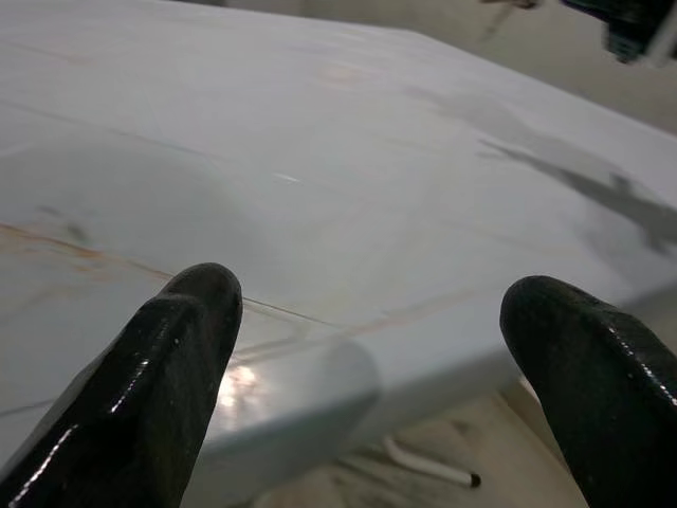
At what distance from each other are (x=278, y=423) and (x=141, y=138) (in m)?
0.225

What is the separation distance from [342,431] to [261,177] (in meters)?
0.164

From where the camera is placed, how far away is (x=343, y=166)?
29.6 centimetres

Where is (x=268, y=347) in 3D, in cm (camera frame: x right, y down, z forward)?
(-2.9, 3.5, 16.0)

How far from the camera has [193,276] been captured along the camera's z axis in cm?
9.1

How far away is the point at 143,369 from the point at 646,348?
0.076 metres

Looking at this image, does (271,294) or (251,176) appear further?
(251,176)

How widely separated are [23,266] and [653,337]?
208 millimetres

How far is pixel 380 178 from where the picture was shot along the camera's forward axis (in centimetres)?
29.1

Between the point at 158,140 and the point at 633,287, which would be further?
the point at 158,140

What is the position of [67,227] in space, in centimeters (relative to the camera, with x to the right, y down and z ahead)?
(-12.9, -1.2, 19.8)

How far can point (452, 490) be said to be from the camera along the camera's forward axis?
86.3 cm

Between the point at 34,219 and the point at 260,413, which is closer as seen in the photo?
the point at 260,413

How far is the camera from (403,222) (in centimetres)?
24.9

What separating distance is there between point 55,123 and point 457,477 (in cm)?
87.8

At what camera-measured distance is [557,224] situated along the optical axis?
0.913ft

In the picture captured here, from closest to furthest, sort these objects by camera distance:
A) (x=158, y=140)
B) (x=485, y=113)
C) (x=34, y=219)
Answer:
(x=34, y=219) < (x=158, y=140) < (x=485, y=113)

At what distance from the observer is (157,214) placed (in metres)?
0.217

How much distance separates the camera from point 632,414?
64 mm

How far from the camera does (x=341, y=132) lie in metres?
0.347

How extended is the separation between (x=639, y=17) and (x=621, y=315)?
1.091 ft

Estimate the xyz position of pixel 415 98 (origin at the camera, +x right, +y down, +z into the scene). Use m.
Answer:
(0.075, -0.166, 0.462)

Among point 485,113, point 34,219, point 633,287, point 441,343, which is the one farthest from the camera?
point 485,113
